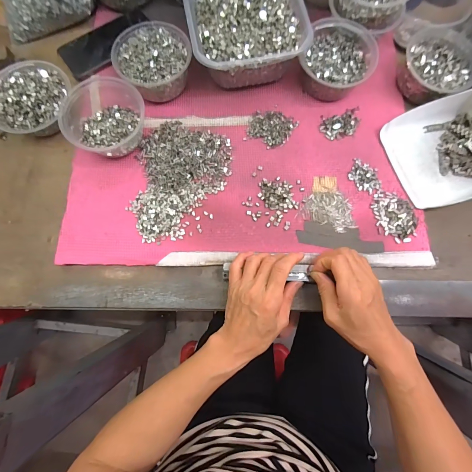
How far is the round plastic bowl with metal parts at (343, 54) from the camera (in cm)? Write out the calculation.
Edge pixels: (334, 17), (334, 101)
Physical size: about 13.3 cm
Size in the image = 101 - 17 = 84 px
Focal length: about 280 px
Distance from the camera = focal length * physical size / size in the image = 280 * 13.3 / 84 = 44.3 cm
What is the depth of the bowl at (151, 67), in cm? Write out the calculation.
Edge pixels: (151, 20), (151, 102)
Physical size: about 12.7 cm
Size in the image = 102 - 20 = 82 px
Distance from the camera = focal length * physical size / size in the image = 280 * 12.7 / 82 = 43.4 cm
